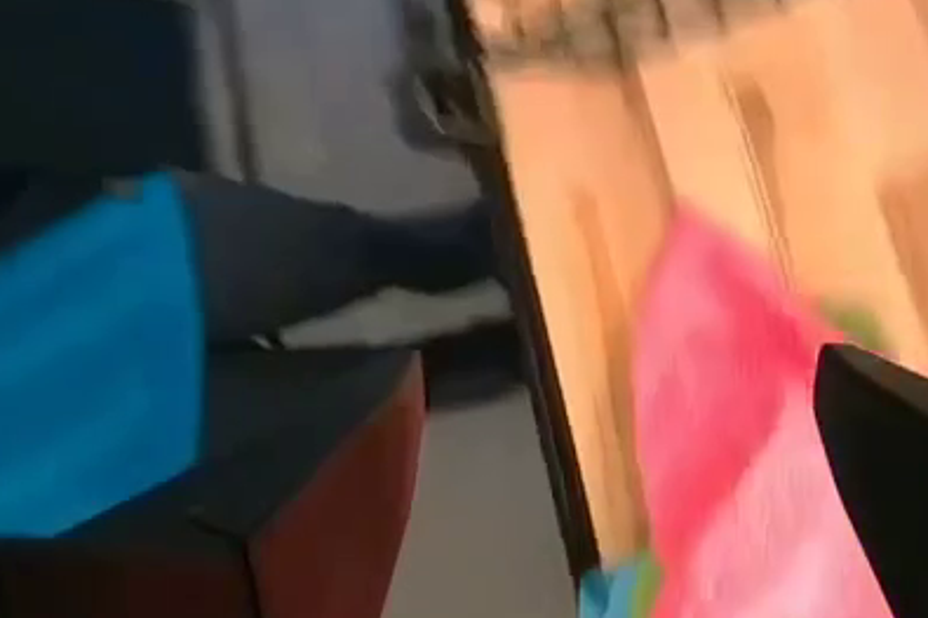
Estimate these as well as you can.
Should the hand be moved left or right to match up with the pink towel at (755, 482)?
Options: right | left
right
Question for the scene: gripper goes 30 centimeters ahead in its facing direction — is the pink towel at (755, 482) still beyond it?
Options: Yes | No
No
